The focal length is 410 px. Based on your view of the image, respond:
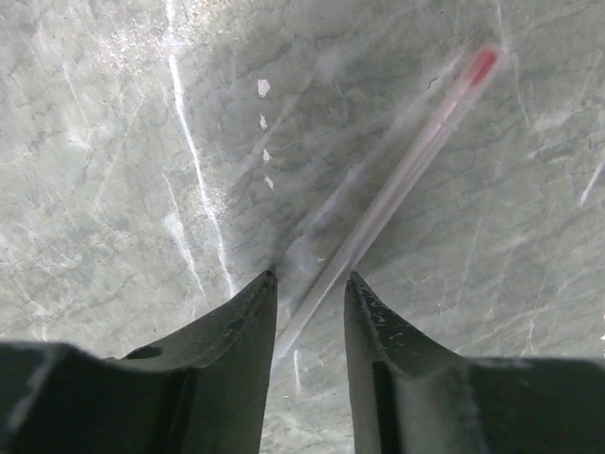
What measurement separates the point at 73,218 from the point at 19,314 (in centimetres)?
5.6

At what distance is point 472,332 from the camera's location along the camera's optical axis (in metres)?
0.17

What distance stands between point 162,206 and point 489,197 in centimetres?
10.8

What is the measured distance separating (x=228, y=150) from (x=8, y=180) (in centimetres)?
6.9

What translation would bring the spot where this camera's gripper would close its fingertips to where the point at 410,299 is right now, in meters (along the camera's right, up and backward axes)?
(0.040, -0.010, -0.010)

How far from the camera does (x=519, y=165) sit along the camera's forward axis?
0.13 m

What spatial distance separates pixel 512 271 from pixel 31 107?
168 mm

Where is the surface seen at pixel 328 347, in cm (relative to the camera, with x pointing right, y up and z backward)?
(1.1, -5.2, -17.5)

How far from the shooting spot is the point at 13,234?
141 mm

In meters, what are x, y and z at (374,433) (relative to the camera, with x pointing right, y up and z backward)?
(0.011, -0.030, -0.058)

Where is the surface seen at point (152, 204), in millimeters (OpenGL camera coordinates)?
(-48, 7, -135)

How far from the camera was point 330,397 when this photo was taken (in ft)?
0.64

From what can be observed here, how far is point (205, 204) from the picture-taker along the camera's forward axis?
0.442 ft

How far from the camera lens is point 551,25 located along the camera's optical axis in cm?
10.4

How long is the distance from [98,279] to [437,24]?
13.9cm

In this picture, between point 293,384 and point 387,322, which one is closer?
point 387,322

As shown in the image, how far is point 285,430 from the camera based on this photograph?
8.30 inches

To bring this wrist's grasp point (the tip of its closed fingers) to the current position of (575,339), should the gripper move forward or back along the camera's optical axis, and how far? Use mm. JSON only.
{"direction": "forward", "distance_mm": 25}

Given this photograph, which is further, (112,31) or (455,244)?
(455,244)

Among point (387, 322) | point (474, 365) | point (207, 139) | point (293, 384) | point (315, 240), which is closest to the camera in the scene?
point (474, 365)

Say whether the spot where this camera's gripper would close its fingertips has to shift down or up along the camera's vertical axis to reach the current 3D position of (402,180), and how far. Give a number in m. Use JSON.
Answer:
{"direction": "up", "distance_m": 0.033}

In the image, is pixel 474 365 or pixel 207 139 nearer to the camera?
pixel 474 365

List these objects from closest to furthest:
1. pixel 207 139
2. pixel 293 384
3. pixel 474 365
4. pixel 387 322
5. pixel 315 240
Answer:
pixel 474 365 < pixel 387 322 < pixel 207 139 < pixel 315 240 < pixel 293 384

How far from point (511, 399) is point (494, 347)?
0.17 meters

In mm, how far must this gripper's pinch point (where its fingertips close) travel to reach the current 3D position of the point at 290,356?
48

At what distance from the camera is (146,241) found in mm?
143

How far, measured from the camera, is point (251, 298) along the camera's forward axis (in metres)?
0.11
